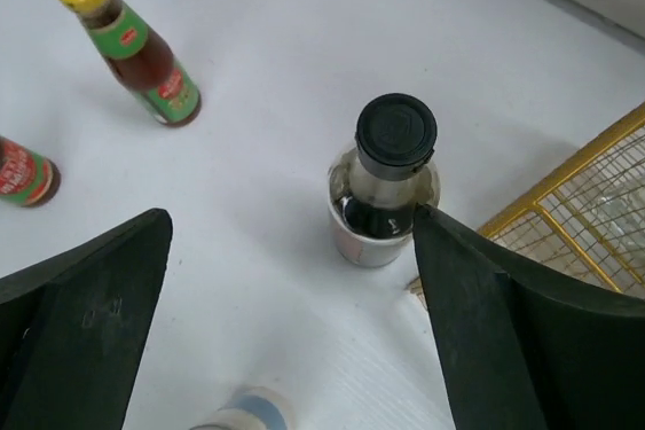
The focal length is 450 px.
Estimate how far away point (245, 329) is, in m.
0.392
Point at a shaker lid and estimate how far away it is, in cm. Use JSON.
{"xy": [398, 126], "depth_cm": 17.8}
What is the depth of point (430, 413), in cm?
36.0
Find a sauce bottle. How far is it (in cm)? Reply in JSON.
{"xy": [140, 57], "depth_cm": 35.2}
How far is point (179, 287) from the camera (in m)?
0.409
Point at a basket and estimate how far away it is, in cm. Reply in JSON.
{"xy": [594, 220], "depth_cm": 38.6}
